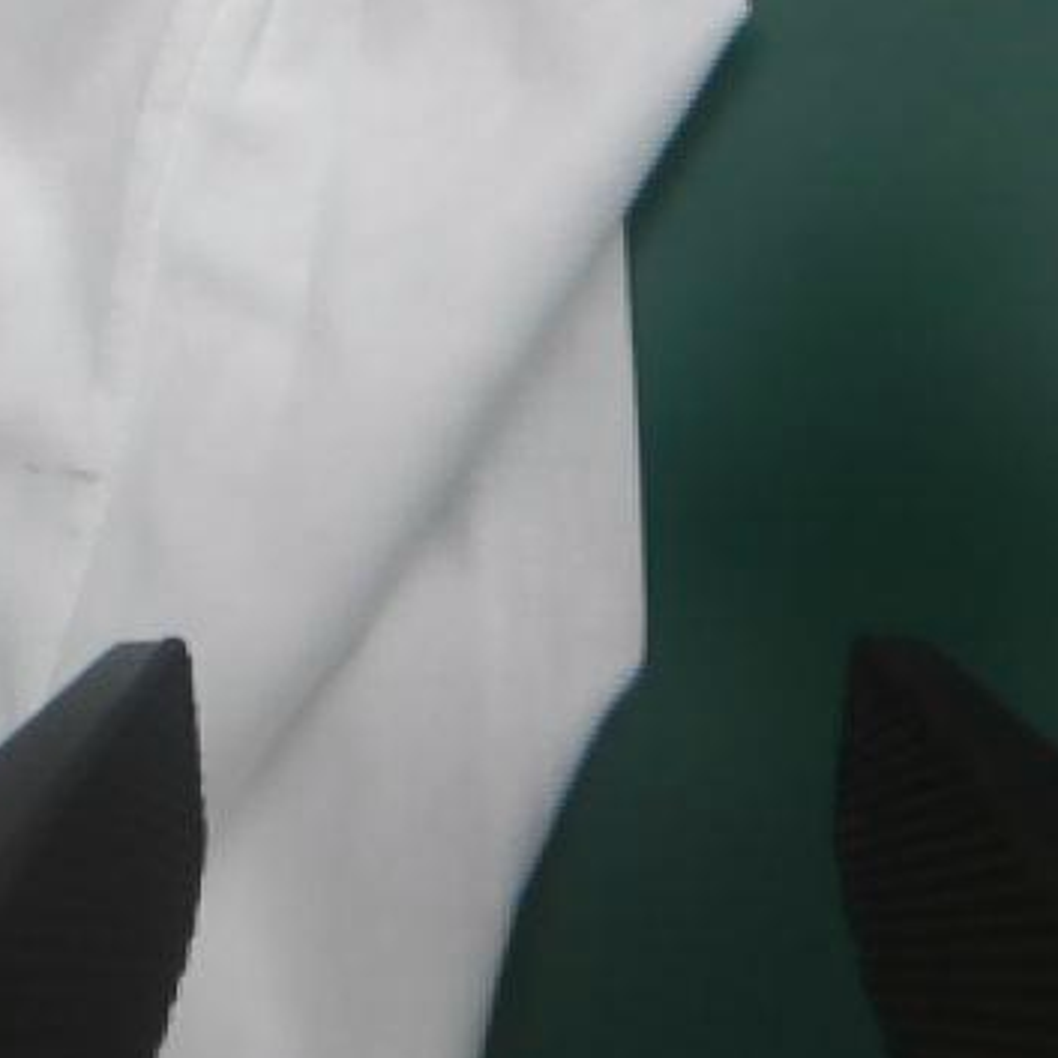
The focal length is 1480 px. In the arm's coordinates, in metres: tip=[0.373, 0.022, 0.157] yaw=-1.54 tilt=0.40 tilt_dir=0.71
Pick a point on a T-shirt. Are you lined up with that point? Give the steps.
T-shirt: pixel (106, 127)
Going straight down, the gripper lands at: (653, 561)
Offset right in the image: about -0.083 m
Offset up in the image: about 0.059 m
Image right, in the arm's axes = (cos(yaw), sin(yaw)) = (cos(-1.54), sin(-1.54)) = (0.031, -1.000)
Image up, in the arm's axes = (-sin(yaw), cos(yaw)) = (1.000, 0.031)
Move = offset right * image right + offset up * image up = -0.083 * (0.031, -1.000) + 0.059 * (1.000, 0.031) = (0.056, 0.085) m
Target = tip + move = (0.373, 0.022) + (0.056, 0.085) = (0.429, 0.107) m
Distance to move = sqrt(0.056^2 + 0.085^2) = 0.102 m
Lined up (within 0.02 m)? 0.102 >= 0.02, so no
